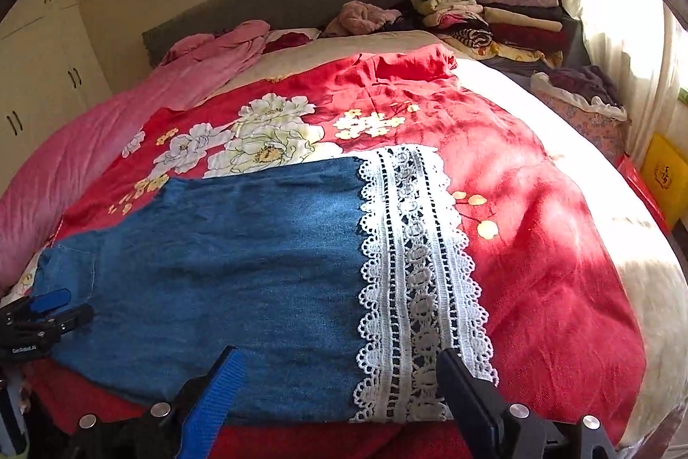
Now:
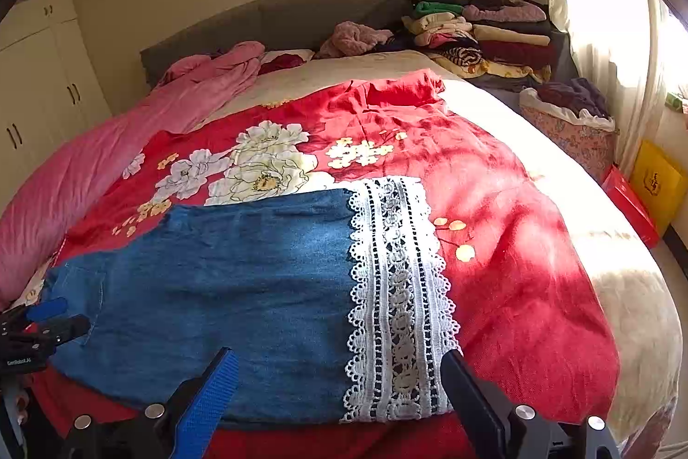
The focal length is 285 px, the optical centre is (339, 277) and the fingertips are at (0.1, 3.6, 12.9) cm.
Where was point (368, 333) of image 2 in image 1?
[383, 317]
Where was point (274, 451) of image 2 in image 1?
[275, 450]
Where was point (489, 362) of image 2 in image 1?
[517, 353]
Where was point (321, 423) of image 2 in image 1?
[329, 421]
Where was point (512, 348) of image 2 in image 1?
[542, 339]
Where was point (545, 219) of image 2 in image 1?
[568, 199]
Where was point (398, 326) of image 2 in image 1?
[419, 311]
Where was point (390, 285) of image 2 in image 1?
[407, 262]
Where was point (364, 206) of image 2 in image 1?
[376, 175]
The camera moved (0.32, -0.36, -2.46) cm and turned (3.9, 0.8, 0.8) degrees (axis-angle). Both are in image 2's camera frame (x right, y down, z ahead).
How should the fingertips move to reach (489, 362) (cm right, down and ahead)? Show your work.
Same point in image 1: (517, 353)
Lens distortion: too large to triangulate
Depth by eye: about 14.4 cm
Right of the camera: about 8.8 cm
Down from the camera: about 5.0 cm
Offset = (right, down, depth) - fingertips = (8.8, 5.0, 14.4) - (0.1, 3.6, 12.9) = (8.7, 1.4, 1.5) cm
Between the fingers? no
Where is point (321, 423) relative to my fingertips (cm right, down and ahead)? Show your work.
Same point in image 1: (329, 421)
Lens distortion: too large to triangulate
Depth by eye: about 14.6 cm
Right of the camera: about -1.0 cm
Down from the camera: about 8.3 cm
Offset = (right, down, depth) - fingertips = (-1.0, 8.3, 14.6) - (0.1, 3.6, 12.9) = (-1.1, 4.7, 1.7) cm
Between the fingers? no
